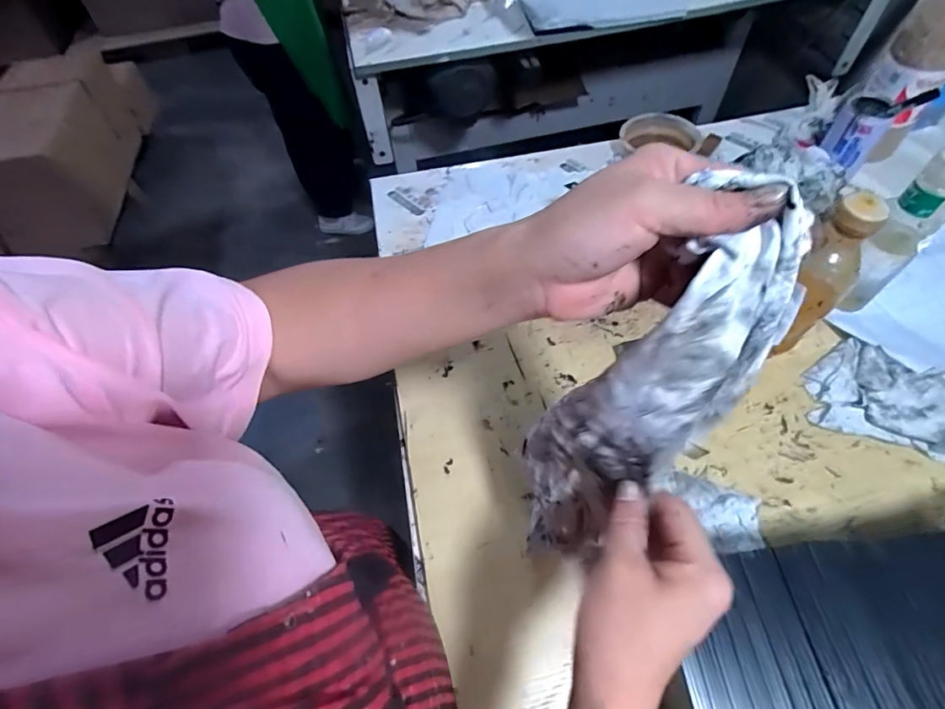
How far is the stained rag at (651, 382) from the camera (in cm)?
29.1
